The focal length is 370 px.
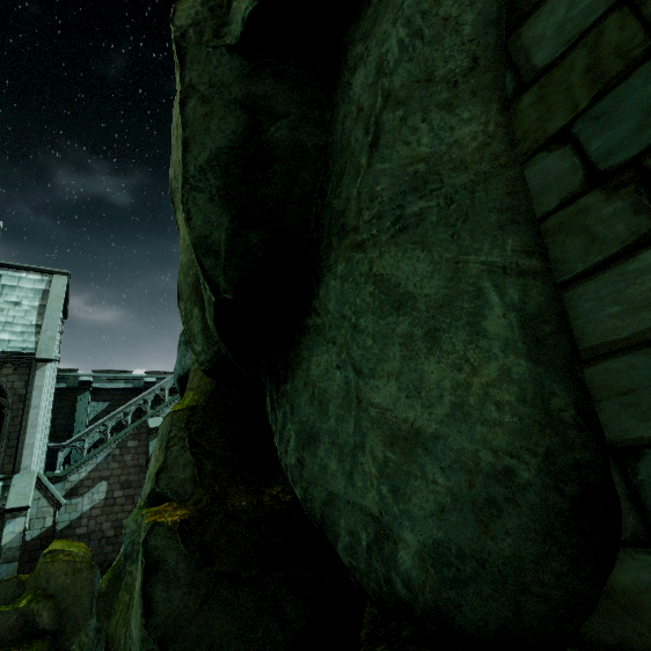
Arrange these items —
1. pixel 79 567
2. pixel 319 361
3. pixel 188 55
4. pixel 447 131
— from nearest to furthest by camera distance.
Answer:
1. pixel 447 131
2. pixel 319 361
3. pixel 188 55
4. pixel 79 567

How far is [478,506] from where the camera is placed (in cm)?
210

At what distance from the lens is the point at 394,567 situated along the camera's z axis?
2.45 metres

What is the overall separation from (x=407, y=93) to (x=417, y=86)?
0.09 m

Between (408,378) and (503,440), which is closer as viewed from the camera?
(503,440)

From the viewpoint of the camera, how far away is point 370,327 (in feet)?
9.59

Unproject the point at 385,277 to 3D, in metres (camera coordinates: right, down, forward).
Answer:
(0.48, -0.38, 2.91)

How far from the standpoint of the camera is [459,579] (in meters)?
2.15

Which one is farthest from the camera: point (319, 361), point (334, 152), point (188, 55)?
point (188, 55)

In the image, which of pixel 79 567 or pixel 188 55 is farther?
pixel 79 567

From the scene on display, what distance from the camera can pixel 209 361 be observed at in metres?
4.62

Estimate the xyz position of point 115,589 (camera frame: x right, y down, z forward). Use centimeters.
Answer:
(-321, 405, 575)

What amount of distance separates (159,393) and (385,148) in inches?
835

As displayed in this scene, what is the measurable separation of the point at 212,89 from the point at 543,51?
3.37 m

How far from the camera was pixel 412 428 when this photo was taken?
2.47 metres

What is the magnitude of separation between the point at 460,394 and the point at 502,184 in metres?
1.39

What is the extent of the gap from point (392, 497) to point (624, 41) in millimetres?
2944

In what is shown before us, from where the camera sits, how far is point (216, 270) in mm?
3540

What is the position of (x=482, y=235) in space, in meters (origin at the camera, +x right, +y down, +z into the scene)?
(1.03, -0.58, 2.40)

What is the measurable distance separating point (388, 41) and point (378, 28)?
1.32ft

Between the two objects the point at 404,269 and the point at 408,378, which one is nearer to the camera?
the point at 408,378

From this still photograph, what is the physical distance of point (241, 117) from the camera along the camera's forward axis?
13.2ft

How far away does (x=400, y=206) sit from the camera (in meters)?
2.90
